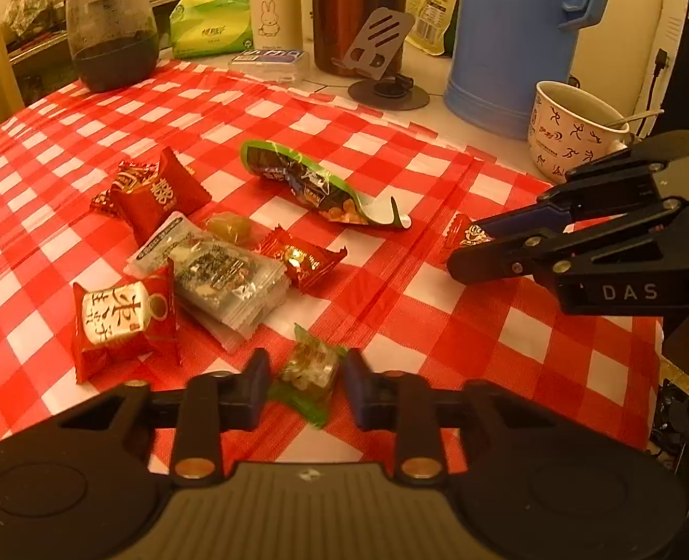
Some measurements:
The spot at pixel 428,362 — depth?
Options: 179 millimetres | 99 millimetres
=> 179 millimetres
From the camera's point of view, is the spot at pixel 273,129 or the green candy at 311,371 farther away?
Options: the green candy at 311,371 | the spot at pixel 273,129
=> the spot at pixel 273,129
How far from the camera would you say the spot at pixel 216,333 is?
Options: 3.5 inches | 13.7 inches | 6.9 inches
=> 6.9 inches
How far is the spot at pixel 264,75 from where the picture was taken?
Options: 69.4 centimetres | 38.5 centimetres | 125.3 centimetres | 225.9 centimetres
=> 38.5 centimetres
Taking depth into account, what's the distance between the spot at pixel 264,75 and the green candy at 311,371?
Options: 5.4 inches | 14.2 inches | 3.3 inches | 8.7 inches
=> 14.2 inches
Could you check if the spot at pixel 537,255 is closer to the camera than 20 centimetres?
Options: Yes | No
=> Yes
